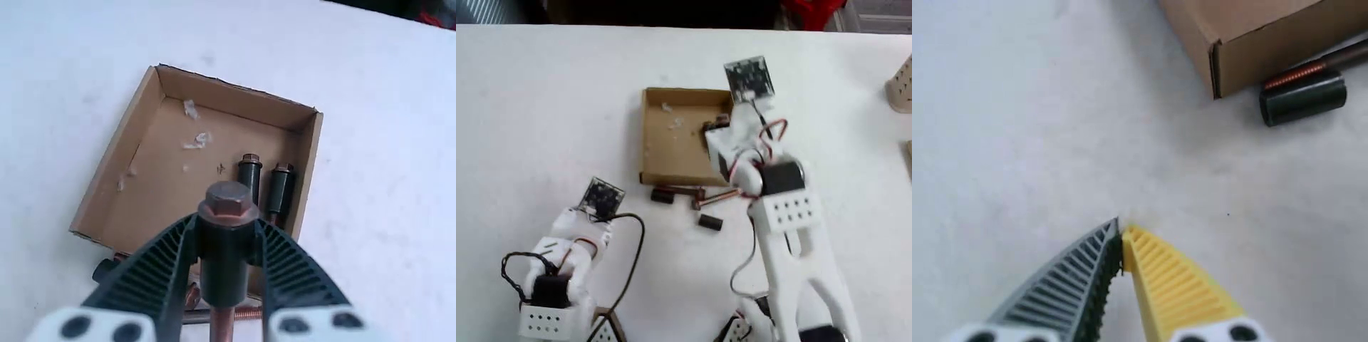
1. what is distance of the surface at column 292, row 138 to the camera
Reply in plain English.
Looks like 0.321 m.
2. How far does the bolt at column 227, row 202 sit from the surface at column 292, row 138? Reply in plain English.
The distance is about 0.218 m.
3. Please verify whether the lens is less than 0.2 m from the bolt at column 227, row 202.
Yes.
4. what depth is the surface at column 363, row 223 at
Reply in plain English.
The depth is 0.286 m.
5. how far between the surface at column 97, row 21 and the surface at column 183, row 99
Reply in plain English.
Best guess: 0.153 m.
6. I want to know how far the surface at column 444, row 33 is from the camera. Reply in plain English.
0.386 m, roughly.
